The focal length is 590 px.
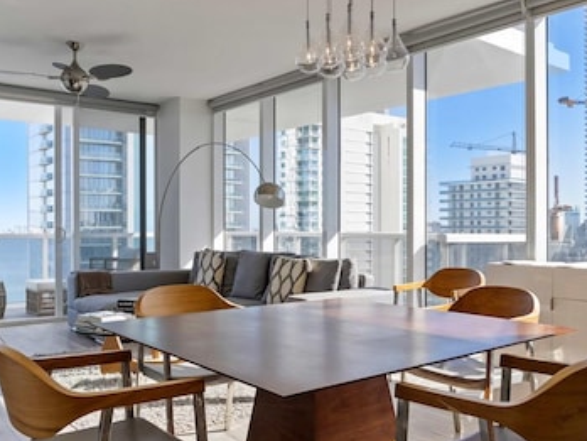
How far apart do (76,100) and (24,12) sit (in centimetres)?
250

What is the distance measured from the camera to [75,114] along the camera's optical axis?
6.89 meters

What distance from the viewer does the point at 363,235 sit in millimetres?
5391

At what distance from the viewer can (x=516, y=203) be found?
3981 millimetres

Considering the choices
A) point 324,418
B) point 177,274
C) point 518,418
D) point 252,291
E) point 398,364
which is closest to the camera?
point 518,418

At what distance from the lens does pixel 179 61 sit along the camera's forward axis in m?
5.54

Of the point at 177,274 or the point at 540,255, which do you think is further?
the point at 177,274

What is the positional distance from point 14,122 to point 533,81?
5.59 meters

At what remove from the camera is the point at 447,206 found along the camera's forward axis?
178 inches

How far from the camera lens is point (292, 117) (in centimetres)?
620

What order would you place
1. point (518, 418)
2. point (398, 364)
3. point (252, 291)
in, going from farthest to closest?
1. point (252, 291)
2. point (398, 364)
3. point (518, 418)

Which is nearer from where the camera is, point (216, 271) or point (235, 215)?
point (216, 271)

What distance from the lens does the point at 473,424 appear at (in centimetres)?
303

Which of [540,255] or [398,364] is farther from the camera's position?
[540,255]

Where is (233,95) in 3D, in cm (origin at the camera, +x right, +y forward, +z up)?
(-67, 680, 142)

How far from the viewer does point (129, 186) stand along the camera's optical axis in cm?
731

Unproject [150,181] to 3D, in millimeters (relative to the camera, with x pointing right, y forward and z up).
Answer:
(-1761, 7437, 477)

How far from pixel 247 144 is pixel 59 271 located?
258 centimetres

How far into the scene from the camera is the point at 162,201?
22.7 feet

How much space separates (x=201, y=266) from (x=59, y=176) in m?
2.15

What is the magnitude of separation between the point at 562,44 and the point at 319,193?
103 inches

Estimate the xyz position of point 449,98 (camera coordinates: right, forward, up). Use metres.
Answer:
(1.21, 4.55, 0.94)

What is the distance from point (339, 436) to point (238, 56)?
4126 mm
